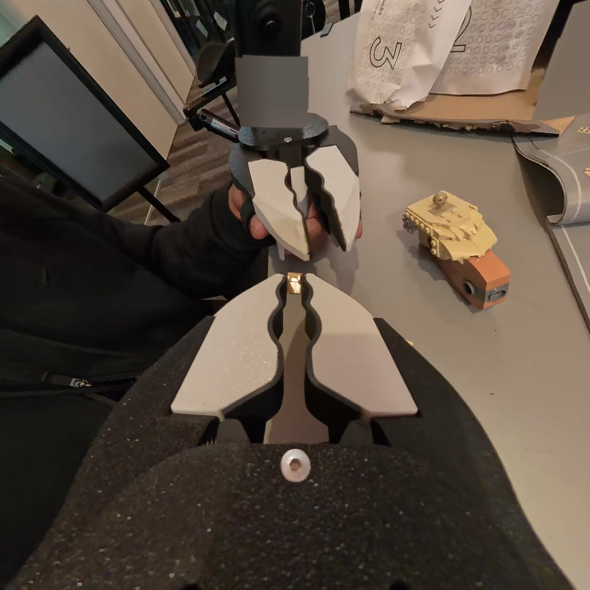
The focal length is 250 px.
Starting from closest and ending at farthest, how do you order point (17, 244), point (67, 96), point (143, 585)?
1. point (143, 585)
2. point (17, 244)
3. point (67, 96)

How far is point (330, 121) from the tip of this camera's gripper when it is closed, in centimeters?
36.7

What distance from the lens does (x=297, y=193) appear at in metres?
0.206

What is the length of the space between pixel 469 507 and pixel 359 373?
35 mm

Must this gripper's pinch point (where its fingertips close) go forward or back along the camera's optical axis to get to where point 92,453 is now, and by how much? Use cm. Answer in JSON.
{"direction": "back", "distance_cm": 9.0}

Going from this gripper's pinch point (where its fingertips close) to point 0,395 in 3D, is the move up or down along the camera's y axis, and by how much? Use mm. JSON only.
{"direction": "down", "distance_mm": 80}

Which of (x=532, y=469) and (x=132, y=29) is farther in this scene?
(x=132, y=29)

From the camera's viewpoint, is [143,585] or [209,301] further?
[209,301]

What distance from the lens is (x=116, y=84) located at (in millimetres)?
2124

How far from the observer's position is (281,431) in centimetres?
21.2

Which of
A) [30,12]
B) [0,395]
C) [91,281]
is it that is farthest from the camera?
[30,12]

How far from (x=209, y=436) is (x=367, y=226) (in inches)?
10.44

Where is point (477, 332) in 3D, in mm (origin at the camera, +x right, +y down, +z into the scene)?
(144, 30, 196)

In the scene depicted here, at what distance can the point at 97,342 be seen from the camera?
0.797 feet

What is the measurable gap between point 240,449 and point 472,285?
7.94 inches

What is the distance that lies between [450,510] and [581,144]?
0.333m

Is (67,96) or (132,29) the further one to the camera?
(132,29)

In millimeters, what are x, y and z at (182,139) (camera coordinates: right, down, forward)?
(-1191, -1642, 2617)

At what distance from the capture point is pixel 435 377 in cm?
7.3

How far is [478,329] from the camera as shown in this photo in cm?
19.6

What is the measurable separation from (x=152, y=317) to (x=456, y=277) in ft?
1.063

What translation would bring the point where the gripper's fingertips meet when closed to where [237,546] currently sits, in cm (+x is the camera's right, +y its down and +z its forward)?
(-0.9, 5.0, -10.4)

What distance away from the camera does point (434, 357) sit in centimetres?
19.8

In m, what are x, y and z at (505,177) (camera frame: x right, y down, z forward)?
(0.210, -0.117, 0.247)

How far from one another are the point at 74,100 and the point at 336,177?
73.6 centimetres

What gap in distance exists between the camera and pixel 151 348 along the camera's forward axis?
286mm

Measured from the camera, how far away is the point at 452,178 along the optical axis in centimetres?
26.7
